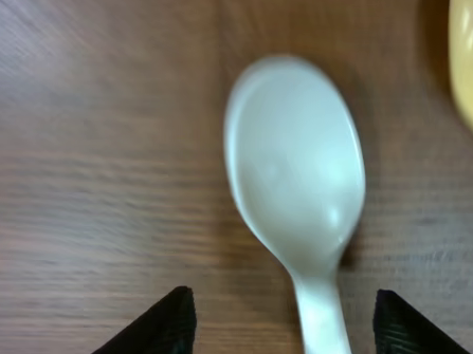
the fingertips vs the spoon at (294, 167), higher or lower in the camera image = lower
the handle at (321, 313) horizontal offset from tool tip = right 1.1 cm
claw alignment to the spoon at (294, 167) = right 0.3 cm / up 3.9 cm
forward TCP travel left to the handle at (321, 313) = 0.5 cm
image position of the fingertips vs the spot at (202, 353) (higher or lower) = higher
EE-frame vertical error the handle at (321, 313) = down 0.9 cm
